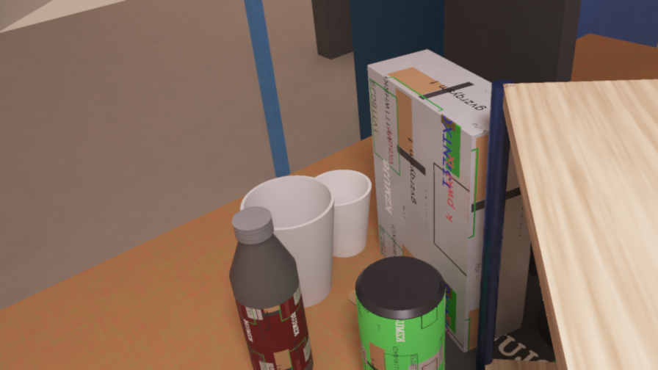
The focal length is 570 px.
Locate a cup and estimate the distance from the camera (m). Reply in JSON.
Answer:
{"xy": [349, 213], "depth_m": 0.596}

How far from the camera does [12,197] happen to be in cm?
212.1

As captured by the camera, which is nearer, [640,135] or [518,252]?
[640,135]

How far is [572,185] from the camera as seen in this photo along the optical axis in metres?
0.256

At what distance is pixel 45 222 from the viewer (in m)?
1.957

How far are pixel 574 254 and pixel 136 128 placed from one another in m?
2.492

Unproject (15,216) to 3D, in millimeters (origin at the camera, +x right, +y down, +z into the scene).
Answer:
(-1095, 112, 2008)

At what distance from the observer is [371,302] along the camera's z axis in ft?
1.334

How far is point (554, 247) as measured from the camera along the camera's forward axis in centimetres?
22.3

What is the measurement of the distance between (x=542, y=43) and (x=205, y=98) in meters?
2.380

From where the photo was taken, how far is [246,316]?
0.455 m

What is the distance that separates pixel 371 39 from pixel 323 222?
136.3 cm

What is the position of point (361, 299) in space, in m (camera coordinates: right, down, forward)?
(0.024, 0.082, 0.413)

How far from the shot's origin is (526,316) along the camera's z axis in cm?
53.8

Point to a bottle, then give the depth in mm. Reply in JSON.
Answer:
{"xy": [268, 295], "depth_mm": 436}

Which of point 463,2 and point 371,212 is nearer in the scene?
point 463,2

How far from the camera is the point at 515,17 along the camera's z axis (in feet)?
1.678

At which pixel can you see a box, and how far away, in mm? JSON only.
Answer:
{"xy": [443, 185], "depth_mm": 450}

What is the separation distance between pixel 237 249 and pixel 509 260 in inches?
8.72

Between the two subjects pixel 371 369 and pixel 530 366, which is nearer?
pixel 371 369
